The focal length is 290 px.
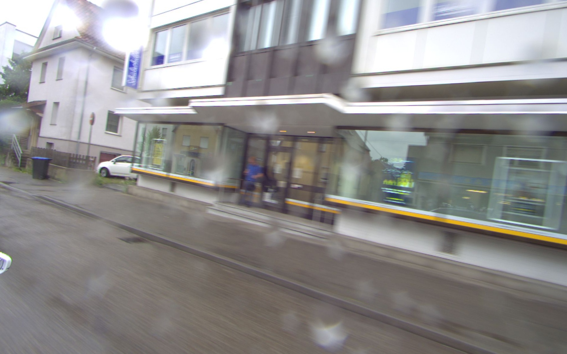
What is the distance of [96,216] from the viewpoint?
762 cm

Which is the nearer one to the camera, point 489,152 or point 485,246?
point 485,246

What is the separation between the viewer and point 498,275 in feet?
18.3

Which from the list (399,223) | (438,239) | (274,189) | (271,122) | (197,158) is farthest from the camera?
(274,189)

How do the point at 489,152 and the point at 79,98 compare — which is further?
the point at 79,98

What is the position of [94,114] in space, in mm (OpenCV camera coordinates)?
(-11968, -4279, 18331)

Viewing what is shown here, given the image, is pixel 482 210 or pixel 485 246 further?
pixel 482 210

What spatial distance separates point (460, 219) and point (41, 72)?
27.1 m

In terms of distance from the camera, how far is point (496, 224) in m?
5.66

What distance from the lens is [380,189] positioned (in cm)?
817

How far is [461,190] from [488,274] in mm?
2111

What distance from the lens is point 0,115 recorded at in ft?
65.1

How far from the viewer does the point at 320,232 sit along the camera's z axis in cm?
797

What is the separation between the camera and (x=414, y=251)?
6805 mm

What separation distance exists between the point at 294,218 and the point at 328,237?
1.81m

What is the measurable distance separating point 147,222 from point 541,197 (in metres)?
8.68

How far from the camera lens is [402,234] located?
6971mm

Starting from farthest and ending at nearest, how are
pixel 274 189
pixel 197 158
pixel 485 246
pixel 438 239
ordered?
pixel 274 189 → pixel 197 158 → pixel 438 239 → pixel 485 246

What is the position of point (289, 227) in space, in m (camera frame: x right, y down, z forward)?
(0.15, 1.18, 8.50)

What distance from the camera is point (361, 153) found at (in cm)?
788

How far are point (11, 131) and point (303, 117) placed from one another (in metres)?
23.2

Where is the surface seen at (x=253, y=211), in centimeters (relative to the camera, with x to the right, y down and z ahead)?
(-101, 83, 943)

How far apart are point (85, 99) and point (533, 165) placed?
2148 cm
